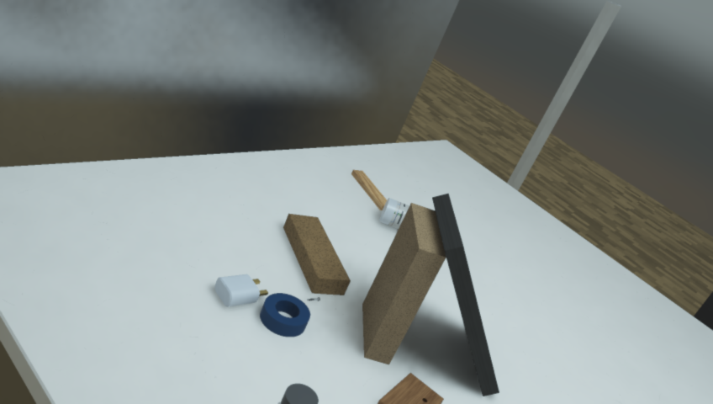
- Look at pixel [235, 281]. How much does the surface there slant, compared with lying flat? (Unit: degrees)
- 0 deg
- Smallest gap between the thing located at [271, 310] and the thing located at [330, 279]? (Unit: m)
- 0.050 m
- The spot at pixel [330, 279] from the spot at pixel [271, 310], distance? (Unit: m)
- 0.116 m
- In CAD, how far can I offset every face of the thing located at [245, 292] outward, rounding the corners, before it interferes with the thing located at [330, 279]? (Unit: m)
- 0.075 m
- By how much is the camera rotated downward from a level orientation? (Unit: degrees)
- 26 deg
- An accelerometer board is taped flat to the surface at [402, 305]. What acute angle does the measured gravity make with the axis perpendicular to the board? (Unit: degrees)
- 90 deg
